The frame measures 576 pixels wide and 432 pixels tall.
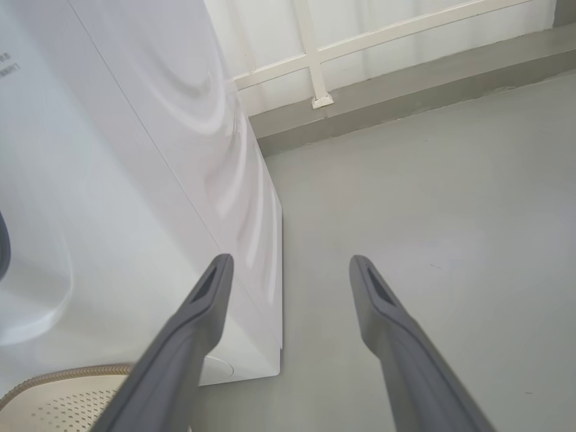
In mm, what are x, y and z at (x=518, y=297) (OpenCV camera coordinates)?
(347, 123, 434)

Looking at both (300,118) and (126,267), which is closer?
(126,267)

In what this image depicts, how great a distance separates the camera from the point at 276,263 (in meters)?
0.570

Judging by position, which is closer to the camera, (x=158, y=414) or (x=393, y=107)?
(x=158, y=414)

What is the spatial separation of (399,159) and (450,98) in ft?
1.112

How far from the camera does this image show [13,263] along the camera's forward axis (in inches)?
11.43

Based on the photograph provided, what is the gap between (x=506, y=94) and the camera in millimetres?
923

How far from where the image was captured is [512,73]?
91.8cm

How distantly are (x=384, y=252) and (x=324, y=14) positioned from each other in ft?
2.684

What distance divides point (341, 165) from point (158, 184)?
69.2 centimetres

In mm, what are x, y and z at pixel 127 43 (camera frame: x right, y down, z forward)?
(-134, -144, 250)

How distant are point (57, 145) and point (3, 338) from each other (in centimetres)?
33.9

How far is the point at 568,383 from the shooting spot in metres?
0.333

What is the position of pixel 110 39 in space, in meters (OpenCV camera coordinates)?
(-0.136, -0.135, 0.229)

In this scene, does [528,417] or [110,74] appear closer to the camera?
[110,74]

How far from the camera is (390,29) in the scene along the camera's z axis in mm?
975

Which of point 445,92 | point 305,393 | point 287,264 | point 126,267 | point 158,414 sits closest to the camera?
point 158,414

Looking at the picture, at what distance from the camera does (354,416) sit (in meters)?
0.371

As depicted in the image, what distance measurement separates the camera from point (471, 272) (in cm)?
49.1

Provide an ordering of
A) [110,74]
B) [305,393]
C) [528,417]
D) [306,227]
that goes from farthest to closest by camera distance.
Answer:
[306,227], [305,393], [528,417], [110,74]

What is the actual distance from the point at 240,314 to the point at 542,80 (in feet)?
3.814

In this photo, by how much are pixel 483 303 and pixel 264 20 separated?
0.994 m

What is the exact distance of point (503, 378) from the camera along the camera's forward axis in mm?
357
